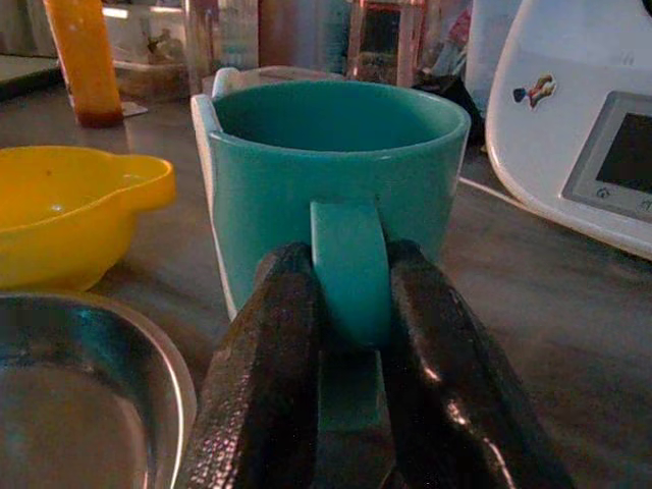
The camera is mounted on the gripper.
### The point at <456, 78> and the point at <392, 322>: which one is nearer to the camera?
point at <392, 322>

### What is the Euclidean distance between the point at <456, 78> and the teal mug @ <332, 177>, in centimetres? Number only.
41.0

### From this vantage point, how far off is the teal mug @ <332, 177>, in centimetres? Number only.
9.3

